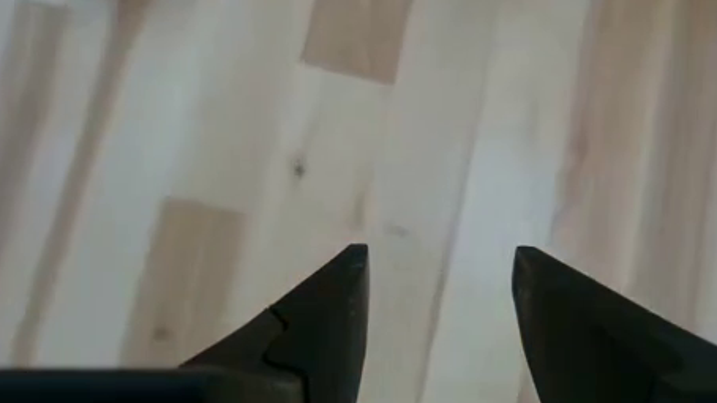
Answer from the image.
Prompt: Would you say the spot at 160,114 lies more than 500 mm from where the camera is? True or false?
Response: False

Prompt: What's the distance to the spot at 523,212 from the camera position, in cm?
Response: Around 23.9 cm

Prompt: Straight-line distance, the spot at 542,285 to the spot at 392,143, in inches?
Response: Around 6.2 in

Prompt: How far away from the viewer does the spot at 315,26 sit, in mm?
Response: Around 241 mm

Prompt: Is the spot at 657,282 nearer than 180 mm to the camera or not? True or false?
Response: False

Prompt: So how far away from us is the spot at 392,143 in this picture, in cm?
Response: Around 23.9 cm

